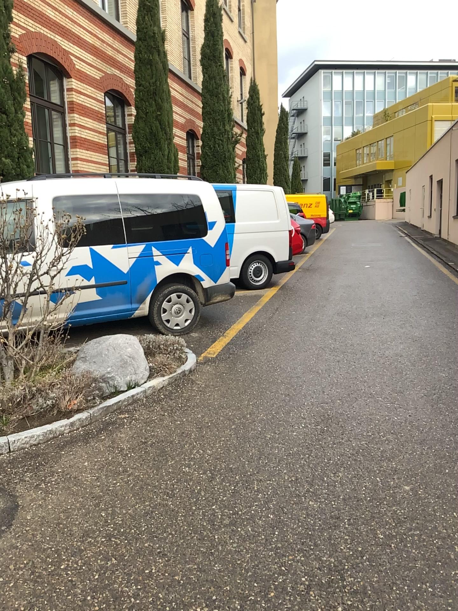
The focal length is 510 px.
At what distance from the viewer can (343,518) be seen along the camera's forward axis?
98.7 inches

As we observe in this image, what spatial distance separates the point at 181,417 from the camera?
372 cm

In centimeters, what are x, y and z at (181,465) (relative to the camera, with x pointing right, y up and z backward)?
(-28, -99, -303)

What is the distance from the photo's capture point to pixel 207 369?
4.70 metres

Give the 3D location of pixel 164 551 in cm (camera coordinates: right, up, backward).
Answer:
(-28, -113, -228)

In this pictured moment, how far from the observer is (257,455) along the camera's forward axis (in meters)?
3.13

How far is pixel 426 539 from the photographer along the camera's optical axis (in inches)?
92.4

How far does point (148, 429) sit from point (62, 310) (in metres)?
1.26

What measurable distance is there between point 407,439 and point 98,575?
6.84 feet

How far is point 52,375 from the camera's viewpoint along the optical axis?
3.82m

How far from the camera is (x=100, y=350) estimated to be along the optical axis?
413 centimetres

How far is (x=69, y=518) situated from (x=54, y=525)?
3.0 inches

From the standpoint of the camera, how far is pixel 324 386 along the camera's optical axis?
421 centimetres

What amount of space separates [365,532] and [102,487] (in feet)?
4.61

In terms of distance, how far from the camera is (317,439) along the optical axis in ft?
10.9

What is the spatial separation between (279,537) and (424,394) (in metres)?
2.12

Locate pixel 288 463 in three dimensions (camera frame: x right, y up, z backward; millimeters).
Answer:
(363, -982, -3037)

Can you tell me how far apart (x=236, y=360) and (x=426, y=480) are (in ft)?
7.73
